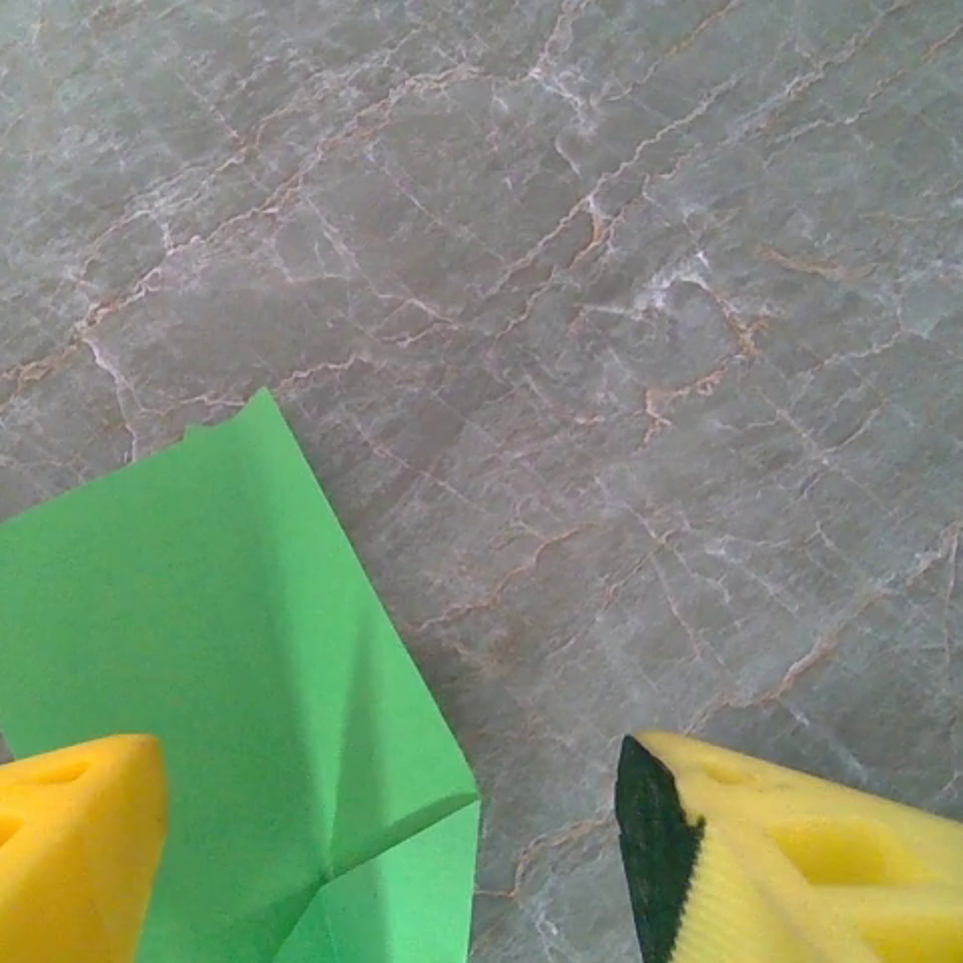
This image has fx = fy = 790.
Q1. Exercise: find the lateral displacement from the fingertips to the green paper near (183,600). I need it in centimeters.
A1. 4.4 cm to the left

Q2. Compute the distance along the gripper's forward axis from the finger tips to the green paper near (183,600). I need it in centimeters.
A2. roughly 7.9 cm

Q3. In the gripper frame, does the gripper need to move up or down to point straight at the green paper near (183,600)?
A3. down

